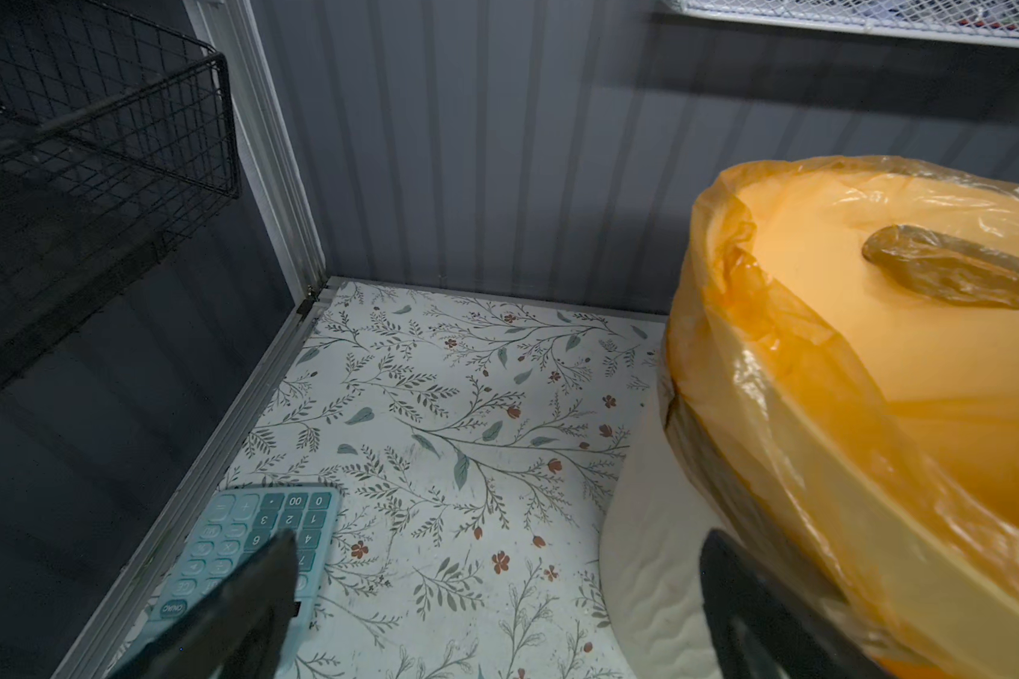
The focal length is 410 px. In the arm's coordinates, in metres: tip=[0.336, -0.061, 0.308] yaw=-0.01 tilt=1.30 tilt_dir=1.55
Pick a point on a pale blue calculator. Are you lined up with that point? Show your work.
Pale blue calculator: pixel (245, 515)
Spot straight below the gripper: below the image
Offset right in the image ≈ -0.211 m
Offset up in the image ≈ 0.129 m
Image right, in the arm's axes = (cos(yaw), sin(yaw)) = (cos(-0.01), sin(-0.01)) = (1.000, -0.010)
Image up, in the arm's axes = (-sin(yaw), cos(yaw)) = (0.010, 1.000)
Move = offset right · image right + offset up · image up = -0.211 · (1.000, -0.010) + 0.129 · (0.010, 1.000) = (-0.210, 0.131) m
Target = tip + move = (0.336, -0.061) + (-0.210, 0.131) = (0.126, 0.070) m
Length of the move = √((-0.210)² + 0.131²) = 0.248 m
Lined up (within 0.02 m)? 0.248 ≥ 0.02, so no
